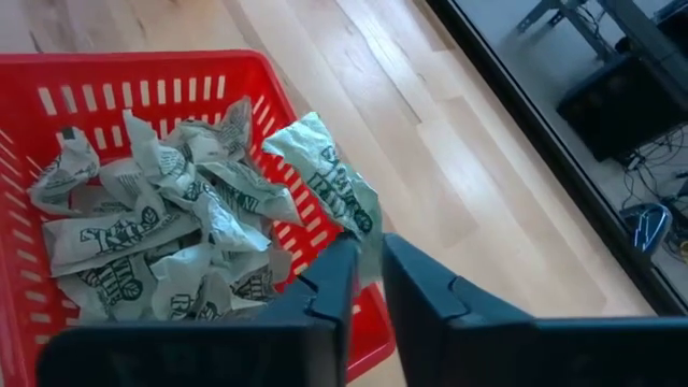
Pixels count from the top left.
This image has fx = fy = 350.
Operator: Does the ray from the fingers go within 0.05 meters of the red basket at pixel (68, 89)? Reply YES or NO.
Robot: NO
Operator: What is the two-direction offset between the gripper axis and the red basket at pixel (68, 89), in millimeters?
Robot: Move the gripper 120 millimeters left and 45 millimeters up.
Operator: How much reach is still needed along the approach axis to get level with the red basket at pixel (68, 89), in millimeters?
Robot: About 48 millimeters, forward only.
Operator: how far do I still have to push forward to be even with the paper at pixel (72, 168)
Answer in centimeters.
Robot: Estimated 4.1 centimeters.
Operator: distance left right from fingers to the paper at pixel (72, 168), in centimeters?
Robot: Should be 12.2 centimeters left.
